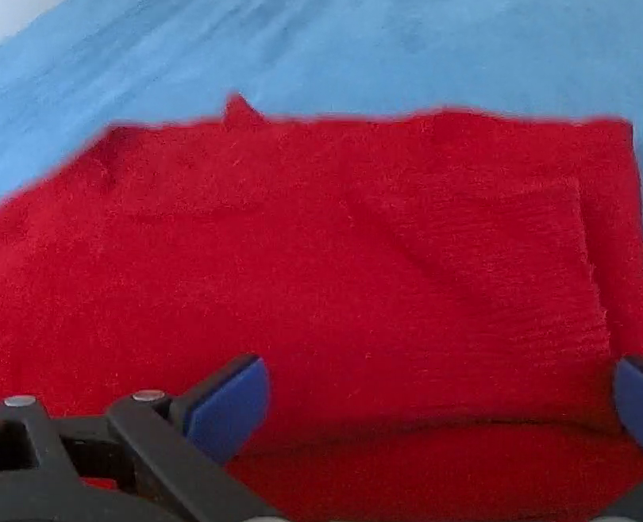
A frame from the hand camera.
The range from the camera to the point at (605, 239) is 0.164 m.
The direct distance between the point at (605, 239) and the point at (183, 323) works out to 0.137 m.
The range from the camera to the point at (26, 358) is 0.205 m.
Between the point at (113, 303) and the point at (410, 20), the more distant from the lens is the point at (410, 20).
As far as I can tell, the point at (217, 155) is 0.281 m from the camera.
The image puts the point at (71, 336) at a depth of 0.205 m.
